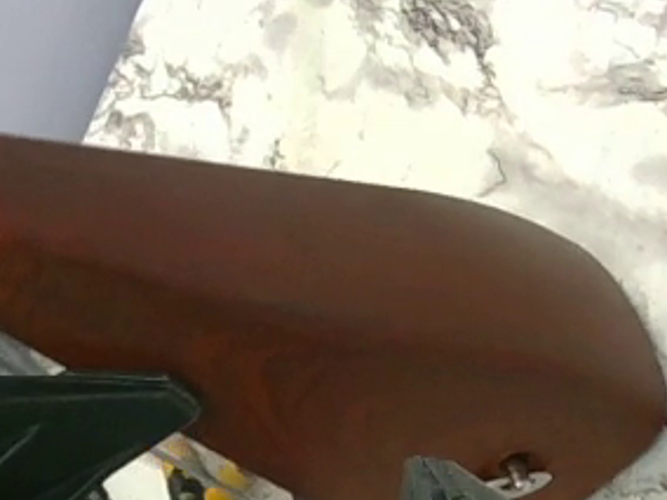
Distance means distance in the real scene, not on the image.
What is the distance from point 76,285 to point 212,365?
0.039 m

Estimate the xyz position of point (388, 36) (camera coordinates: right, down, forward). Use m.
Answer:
(0.024, -0.098, 0.446)

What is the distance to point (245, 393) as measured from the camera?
22.4cm

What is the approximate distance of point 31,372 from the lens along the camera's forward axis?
22.1 centimetres

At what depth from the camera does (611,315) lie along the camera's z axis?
0.280m

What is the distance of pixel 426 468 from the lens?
138 millimetres

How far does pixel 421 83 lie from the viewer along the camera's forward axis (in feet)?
1.371

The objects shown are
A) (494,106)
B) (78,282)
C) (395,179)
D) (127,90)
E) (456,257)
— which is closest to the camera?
(78,282)

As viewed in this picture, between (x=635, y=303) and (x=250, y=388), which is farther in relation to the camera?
(x=635, y=303)

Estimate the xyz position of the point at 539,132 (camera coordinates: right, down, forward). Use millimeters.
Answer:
(75, -42, 359)

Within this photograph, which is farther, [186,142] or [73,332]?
[186,142]

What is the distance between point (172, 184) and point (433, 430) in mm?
94

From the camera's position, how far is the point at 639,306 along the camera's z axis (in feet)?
0.995

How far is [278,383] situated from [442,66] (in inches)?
8.81

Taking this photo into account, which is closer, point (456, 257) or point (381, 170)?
point (456, 257)

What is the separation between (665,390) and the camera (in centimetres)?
28.1

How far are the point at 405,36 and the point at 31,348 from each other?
0.276m

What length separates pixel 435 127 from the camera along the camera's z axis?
1.318 feet

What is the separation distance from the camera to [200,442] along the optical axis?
9.12 inches

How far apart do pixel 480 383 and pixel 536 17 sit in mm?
188

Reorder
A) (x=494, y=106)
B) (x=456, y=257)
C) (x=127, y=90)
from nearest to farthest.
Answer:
(x=456, y=257) → (x=494, y=106) → (x=127, y=90)

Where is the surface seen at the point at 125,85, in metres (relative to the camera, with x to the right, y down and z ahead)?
(-0.148, -0.116, 0.658)

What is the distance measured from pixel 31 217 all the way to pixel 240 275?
4.9 centimetres
